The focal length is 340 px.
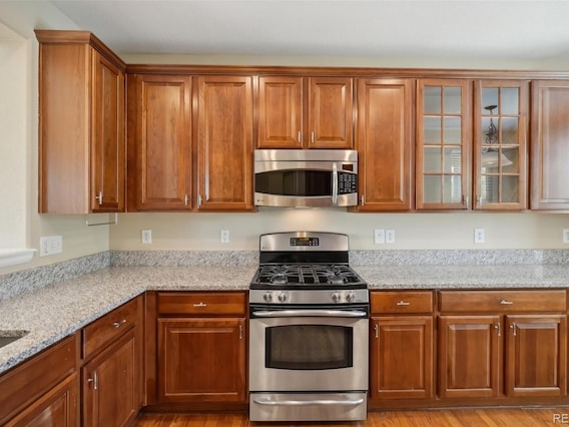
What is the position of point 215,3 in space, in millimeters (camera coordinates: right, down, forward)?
(-418, -1284, 2114)

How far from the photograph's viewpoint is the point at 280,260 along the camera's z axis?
2796 millimetres

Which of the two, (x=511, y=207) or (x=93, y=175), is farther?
(x=511, y=207)

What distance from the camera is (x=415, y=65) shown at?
2835 millimetres

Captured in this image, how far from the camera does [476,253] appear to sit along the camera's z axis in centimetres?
282

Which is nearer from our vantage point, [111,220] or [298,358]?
[298,358]

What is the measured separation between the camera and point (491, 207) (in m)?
2.53

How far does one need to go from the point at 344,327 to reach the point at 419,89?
5.92ft

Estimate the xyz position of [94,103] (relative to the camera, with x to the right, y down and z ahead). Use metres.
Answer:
(-1.13, -0.66, 2.09)

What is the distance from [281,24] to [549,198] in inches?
92.7

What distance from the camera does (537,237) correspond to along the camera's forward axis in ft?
9.37

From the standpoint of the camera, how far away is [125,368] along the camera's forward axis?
6.55 feet

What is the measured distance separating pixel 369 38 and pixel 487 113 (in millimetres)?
1059

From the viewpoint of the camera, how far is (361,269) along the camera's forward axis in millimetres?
2697

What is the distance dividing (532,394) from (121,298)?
2669 millimetres

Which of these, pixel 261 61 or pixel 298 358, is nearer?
pixel 298 358

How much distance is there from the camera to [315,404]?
215cm

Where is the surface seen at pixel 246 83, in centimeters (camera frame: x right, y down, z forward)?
(-28, -96, 254)

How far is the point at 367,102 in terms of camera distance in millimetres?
2540

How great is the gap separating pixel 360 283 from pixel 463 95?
162 cm

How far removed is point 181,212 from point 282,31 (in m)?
1.52
